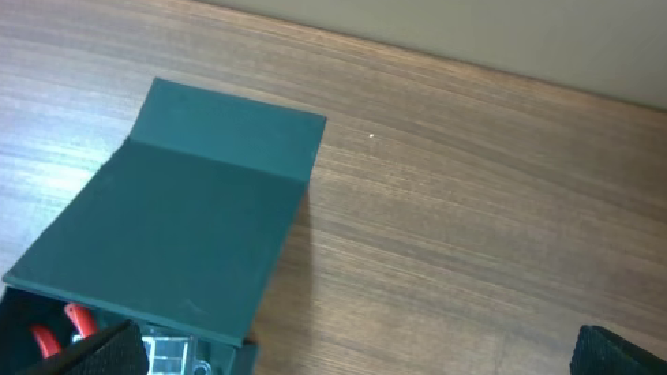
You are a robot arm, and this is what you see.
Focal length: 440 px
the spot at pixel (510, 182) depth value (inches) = 18.1
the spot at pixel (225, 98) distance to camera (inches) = 19.6
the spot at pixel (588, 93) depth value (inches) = 19.2
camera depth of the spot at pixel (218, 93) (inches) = 19.7
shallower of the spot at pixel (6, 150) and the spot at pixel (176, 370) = spot at pixel (176, 370)
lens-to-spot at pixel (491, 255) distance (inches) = 17.2
